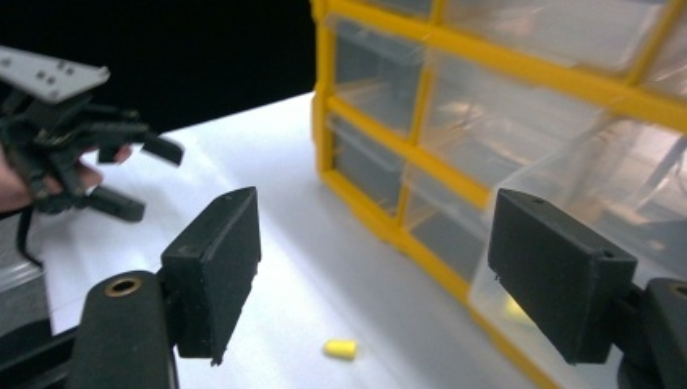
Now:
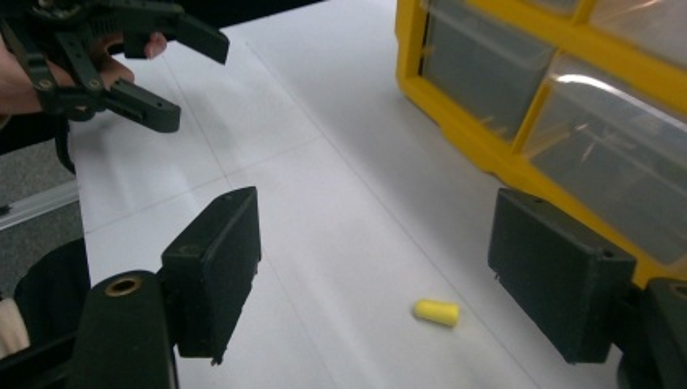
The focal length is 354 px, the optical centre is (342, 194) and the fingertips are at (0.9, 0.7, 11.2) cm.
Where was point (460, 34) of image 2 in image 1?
[355, 143]
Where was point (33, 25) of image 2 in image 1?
[33, 149]
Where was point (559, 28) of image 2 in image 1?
[404, 148]
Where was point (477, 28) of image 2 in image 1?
[362, 142]
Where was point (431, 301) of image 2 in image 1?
[337, 340]
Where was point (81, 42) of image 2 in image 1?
[70, 159]
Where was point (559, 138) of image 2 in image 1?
[427, 215]
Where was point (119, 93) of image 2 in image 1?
[96, 197]
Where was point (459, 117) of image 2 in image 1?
[361, 200]
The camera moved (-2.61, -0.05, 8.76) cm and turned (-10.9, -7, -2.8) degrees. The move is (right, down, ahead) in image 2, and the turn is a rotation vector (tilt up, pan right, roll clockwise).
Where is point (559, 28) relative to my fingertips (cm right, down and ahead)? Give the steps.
Same point in image 1: (404, 148)
Lens distortion: small
Without the rotation = (404, 148) rotated by (10.9, 7, 2.8) degrees = (458, 79)
Disparity in x = 458 − 559 = -101 px
Pixels from centre = 458 − 342 = 116 px
Depth = (focal length × move right − pixels from centre × move ahead) / disparity = (354 × (-2.61) − 116 × 8.76) / (-101) = (-923.94 − 1016.16) / (-101) = -1940.1 / (-101) = 19.2 cm
Right of the camera ≈ 11.9 cm
Down from the camera ≈ -9.1 cm
From the fingertips = (right, down, depth) − fingertips = (11.9, -9.1, 19.2) − (0.9, 0.7, 11.2) = (11.0, -9.8, 8.0) cm
Between the fingers? no
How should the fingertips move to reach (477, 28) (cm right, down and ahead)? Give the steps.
Same point in image 1: (362, 142)
Lens distortion: small
Without the rotation = (362, 142) rotated by (10.9, 7, 2.8) degrees = (412, 71)
Disparity in x = 412 − 477 = -65 px
Pixels from centre = 412 − 342 = 70 px
Depth = (focal length × move right − pixels from centre × move ahead) / disparity = (354 × (-2.61) − 70 × 8.76) / (-65) = (-923.94 − 613.2) / (-65) = -1537.14 / (-65) = 23.6 cm
Right of the camera = (x − centre x) × depth / focal length = (477 − 342) × 23.6 / 354 = 9.0 cm
Down from the camera = (y − centre y) × depth / focal length = (28 − 194) × 23.6 / 354 = -11.1 cm
From the fingertips = (right, down, depth) − fingertips = (9.0, -11.1, 23.6) − (0.9, 0.7, 11.2) = (8.1, -11.8, 12.4) cm
Between the fingers? no
